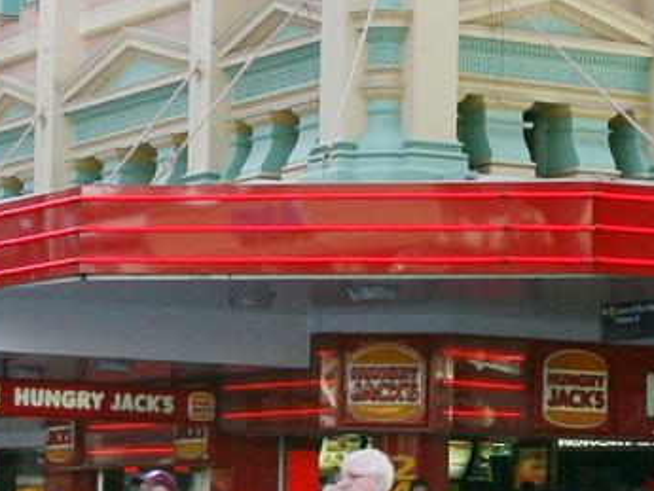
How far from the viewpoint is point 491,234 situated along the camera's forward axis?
22338 millimetres

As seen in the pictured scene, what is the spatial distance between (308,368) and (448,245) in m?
5.53

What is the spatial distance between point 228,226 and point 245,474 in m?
7.19

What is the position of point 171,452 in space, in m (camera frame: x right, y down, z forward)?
(-1.71, 2.28, 30.61)

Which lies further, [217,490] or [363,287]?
[217,490]

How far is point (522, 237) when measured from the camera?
73.2ft

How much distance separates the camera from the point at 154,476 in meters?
18.6

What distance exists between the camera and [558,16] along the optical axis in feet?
90.0

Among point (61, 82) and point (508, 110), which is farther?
point (61, 82)

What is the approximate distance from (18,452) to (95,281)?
1349 centimetres

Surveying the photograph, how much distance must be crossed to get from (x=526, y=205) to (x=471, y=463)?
680 cm

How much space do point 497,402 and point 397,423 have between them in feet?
3.31

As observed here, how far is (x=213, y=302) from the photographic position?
2619cm

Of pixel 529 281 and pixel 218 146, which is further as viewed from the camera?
pixel 218 146

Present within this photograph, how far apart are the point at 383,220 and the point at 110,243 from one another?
228 cm

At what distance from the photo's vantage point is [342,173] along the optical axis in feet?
84.8

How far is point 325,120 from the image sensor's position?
2637 centimetres

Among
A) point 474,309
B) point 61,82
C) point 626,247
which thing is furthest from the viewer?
point 61,82

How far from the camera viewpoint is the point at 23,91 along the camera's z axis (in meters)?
33.4

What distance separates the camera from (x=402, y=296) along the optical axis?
25.2m

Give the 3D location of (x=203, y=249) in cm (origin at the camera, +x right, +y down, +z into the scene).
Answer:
(-101, 3, 2281)

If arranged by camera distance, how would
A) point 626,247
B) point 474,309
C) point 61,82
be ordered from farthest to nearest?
point 61,82 → point 474,309 → point 626,247

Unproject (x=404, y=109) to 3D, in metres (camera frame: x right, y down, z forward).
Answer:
(0.73, -1.28, 26.03)
